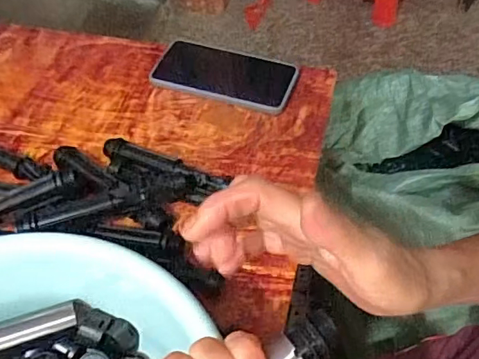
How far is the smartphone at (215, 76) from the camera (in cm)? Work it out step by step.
Edge pixels: (159, 60), (292, 91)
Physical span parallel to the image plane ~ 16.1 cm
Span in pixels = sqrt((292 - 159)**2 + (91 - 60)**2) = 137 px
Focal length ~ 480 px
Depth = focal length * physical span / span in pixels = 480 * 16.1 / 137 = 56.4 cm
